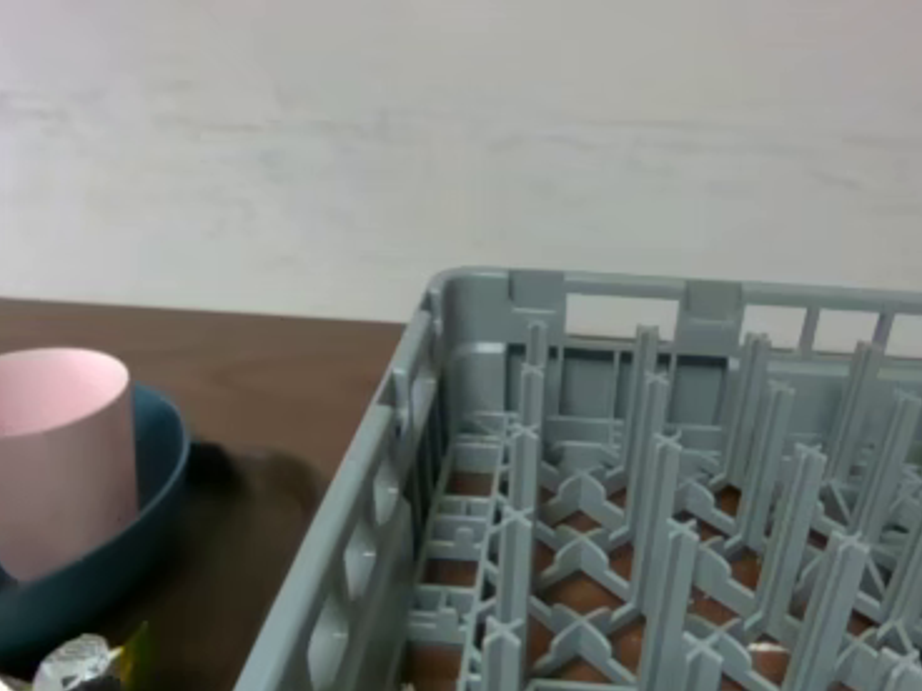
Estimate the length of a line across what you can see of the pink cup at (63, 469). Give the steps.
True size ≈ 9.1 cm
Opposite edges: (3, 356), (102, 541)
Size in the image = √((102 − 3)² + (541 − 356)²) = 210 px
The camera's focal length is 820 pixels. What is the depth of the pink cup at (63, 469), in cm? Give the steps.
Distance from the camera = focal length × true size / size in the image = 820 × 9.1 / 210 = 35.5 cm
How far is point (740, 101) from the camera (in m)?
0.507
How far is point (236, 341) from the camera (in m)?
0.574
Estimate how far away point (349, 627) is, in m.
0.249
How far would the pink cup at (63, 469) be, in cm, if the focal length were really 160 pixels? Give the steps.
Distance from the camera = focal length × true size / size in the image = 160 × 9.1 / 210 = 6.9 cm
